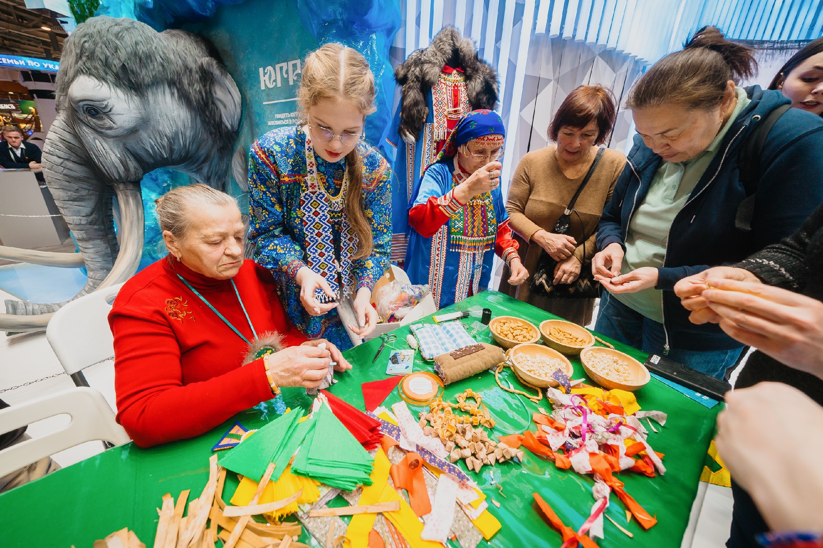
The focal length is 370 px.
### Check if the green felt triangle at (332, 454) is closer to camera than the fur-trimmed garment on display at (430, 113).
yes

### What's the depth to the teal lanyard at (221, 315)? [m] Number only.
0.951

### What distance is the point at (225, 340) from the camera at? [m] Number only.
0.939

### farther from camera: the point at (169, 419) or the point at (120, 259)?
point at (120, 259)

